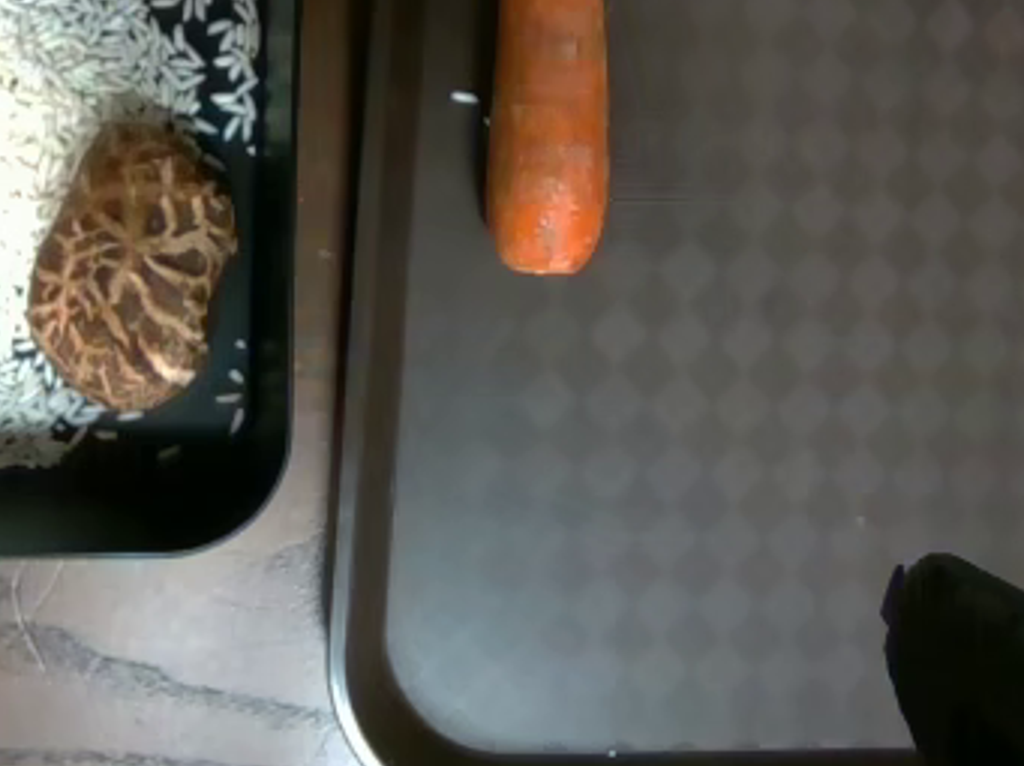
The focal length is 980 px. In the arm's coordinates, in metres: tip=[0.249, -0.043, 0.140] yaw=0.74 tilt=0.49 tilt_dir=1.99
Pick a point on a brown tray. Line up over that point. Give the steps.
Brown tray: at (899, 349)
Going straight down, the gripper lands at: (326, 405)
Offset right in the image: about 0.156 m
Offset up in the image: about 0.013 m
Image right, in the arm's axes = (cos(yaw), sin(yaw)) = (cos(0.74), sin(0.74)) = (0.738, 0.674)
Image up, in the arm's axes = (-sin(yaw), cos(yaw)) = (-0.674, 0.738)
Move = offset right * image right + offset up * image up = 0.156 * (0.738, 0.674) + 0.013 * (-0.674, 0.738) = (0.106, 0.115) m
New position = tip + move = (0.249, -0.043) + (0.106, 0.115) = (0.355, 0.072) m
Length of the move = sqrt(0.106^2 + 0.115^2) = 0.156 m
Lined up before the move (within 0.02 m)? 0.156 >= 0.02, so no
